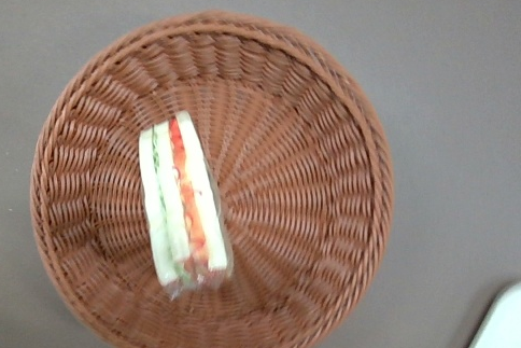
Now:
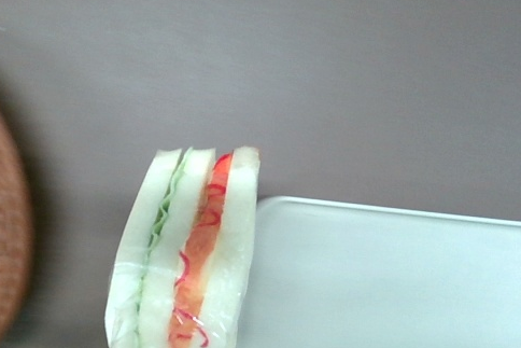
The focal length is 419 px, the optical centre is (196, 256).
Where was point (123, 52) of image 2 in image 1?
[456, 146]
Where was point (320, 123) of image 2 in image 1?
out of view
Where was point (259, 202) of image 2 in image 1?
[515, 281]
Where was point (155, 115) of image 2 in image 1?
[461, 198]
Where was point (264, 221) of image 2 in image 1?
[513, 297]
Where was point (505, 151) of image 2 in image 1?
out of view
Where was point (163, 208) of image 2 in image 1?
out of view
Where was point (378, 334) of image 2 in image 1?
out of view
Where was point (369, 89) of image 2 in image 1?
out of view
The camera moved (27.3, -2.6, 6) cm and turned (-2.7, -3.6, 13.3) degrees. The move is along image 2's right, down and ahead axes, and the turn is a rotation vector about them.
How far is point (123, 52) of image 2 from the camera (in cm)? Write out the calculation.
Match in image 1: (456, 146)
Lens distortion: small
Corrected for the turn = (456, 146) rotated by (2.7, 3.6, -13.3) degrees = (462, 56)
Parallax in x = 462 - 123 = 339 px
Pixels from centre = 462 - 196 = 266 px
Depth = (focal length * move right - pixels from centre * move ahead) / parallax = (419 * 27.3 - 266 * 6) / 339 = (11438.7 - 1596) / 339 = 9842.7 / 339 = 29.0 cm
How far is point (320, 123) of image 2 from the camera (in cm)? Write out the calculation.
Match in image 1: out of view, so can't triangulate
Estimated depth ~ 29.6 cm
